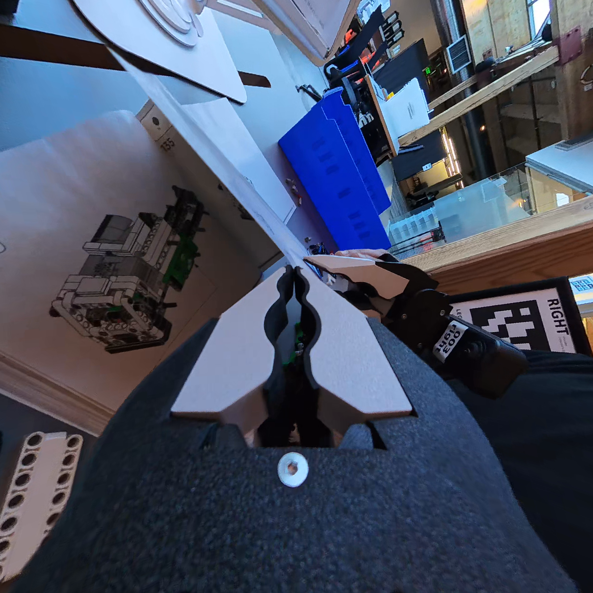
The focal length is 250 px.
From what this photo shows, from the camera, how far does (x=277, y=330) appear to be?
0.329ft

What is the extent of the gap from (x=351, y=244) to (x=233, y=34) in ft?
1.331

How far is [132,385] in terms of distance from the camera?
163 millimetres

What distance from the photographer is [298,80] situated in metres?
2.814

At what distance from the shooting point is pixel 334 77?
101.91 inches

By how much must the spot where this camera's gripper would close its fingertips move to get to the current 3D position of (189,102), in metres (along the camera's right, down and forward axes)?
(-0.121, -0.206, 0.129)

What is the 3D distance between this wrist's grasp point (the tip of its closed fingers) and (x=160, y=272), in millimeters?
115

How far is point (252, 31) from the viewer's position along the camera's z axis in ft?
1.555

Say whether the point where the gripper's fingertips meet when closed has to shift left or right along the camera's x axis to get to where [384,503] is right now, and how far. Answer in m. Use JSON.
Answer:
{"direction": "right", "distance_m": 0.016}

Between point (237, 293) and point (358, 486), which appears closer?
point (358, 486)

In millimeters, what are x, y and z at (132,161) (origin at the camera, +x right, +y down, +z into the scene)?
(-122, -101, 186)

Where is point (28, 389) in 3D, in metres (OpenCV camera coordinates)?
(-0.137, 0.048, 0.127)

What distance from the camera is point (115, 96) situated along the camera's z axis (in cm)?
21.0

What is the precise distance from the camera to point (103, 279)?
0.166 meters

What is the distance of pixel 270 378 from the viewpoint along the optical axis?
7.2 centimetres

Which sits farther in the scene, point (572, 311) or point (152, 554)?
point (572, 311)

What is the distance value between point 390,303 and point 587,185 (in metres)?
4.392

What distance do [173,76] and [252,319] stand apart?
33.0 cm

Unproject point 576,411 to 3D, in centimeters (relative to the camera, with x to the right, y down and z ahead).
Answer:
(36.0, 14.8, 31.9)

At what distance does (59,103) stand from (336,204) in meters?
0.389

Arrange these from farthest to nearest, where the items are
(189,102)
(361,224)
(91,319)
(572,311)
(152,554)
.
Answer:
(572,311)
(361,224)
(189,102)
(91,319)
(152,554)

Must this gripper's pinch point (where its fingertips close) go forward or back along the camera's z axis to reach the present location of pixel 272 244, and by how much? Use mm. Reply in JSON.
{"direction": "forward", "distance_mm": 148}

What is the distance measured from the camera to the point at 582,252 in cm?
72.0

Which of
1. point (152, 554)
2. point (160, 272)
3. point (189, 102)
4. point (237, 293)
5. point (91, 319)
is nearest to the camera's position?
point (152, 554)

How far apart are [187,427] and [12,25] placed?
0.285 meters

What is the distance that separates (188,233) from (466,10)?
7851 millimetres

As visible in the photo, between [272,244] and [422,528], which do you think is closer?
[422,528]
